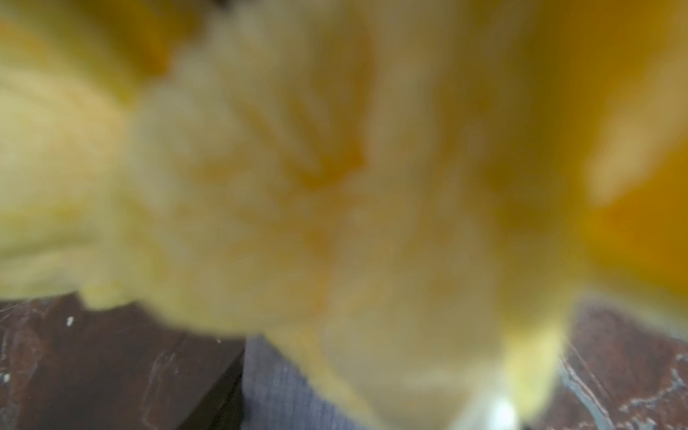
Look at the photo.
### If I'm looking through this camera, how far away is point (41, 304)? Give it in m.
Point (41, 304) sits about 0.114 meters away.

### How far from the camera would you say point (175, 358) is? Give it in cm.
I'd say 10.6 centimeters.

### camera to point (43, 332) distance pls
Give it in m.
I'd say 0.113 meters.

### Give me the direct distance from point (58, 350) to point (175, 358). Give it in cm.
They're about 4.9 centimeters apart.

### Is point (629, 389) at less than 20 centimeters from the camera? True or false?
true

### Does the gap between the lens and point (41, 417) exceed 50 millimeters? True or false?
true

